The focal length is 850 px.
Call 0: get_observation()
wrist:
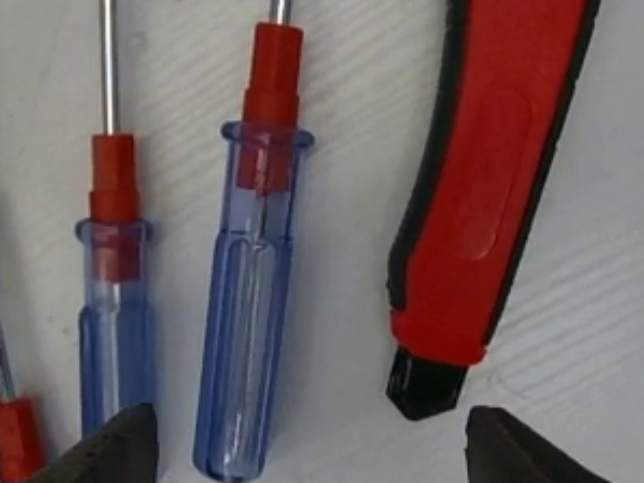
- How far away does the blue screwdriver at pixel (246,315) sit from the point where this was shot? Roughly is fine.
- 22 cm
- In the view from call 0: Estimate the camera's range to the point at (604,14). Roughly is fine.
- 22 cm
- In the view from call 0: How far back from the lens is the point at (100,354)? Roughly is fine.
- 22 cm
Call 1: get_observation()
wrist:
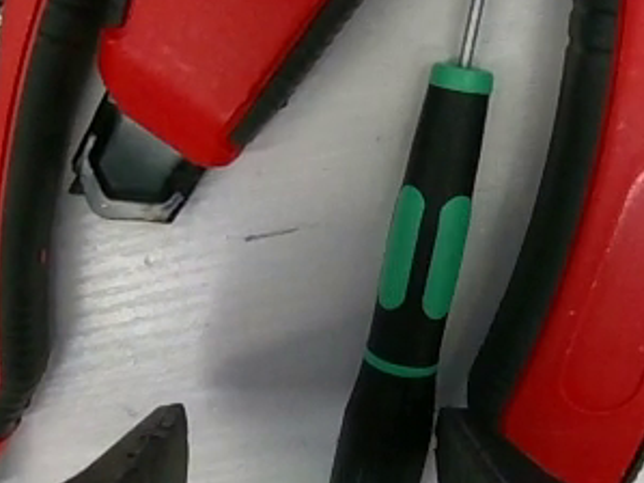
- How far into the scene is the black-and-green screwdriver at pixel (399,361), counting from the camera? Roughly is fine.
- 14 cm
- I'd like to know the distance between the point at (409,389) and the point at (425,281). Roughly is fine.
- 2 cm
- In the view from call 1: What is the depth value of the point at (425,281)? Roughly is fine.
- 14 cm
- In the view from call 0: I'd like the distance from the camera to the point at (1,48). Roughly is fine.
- 23 cm
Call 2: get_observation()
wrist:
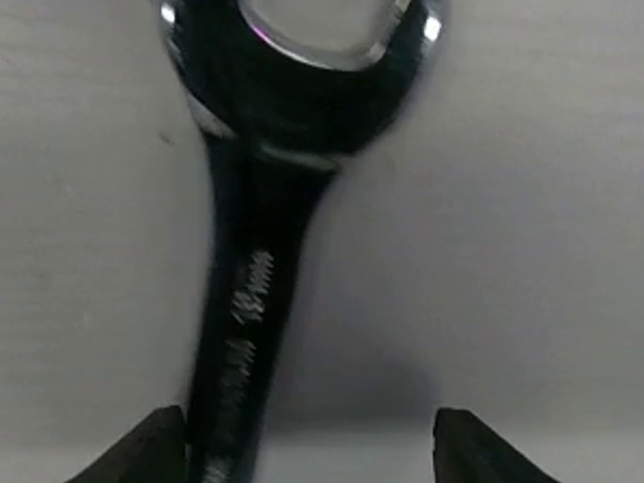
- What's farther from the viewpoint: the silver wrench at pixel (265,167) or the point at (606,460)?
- the point at (606,460)
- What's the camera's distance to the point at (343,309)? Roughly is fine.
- 14 cm
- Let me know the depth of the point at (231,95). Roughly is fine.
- 12 cm
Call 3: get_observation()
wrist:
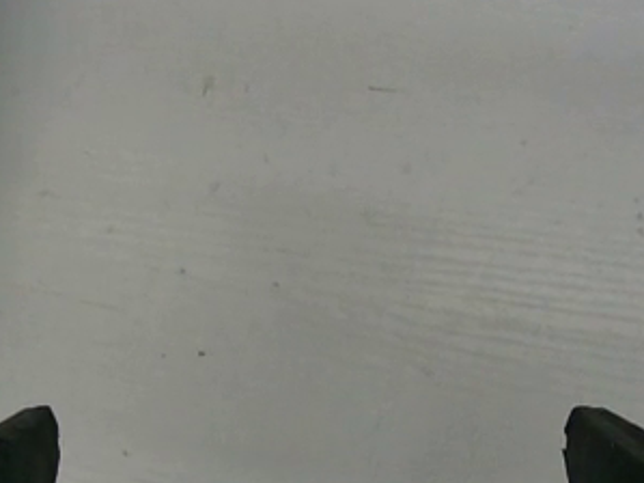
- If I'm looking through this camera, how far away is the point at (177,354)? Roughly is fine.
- 29 cm
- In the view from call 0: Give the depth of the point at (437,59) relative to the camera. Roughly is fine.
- 23 cm
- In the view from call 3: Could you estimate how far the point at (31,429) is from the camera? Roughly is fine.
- 13 cm
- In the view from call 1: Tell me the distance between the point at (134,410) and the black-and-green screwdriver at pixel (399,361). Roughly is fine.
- 6 cm
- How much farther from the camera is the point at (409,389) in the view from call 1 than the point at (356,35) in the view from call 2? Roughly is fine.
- 2 cm
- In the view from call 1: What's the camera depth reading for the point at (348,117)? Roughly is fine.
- 14 cm
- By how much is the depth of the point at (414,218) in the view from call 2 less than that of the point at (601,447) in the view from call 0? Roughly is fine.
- 10 cm
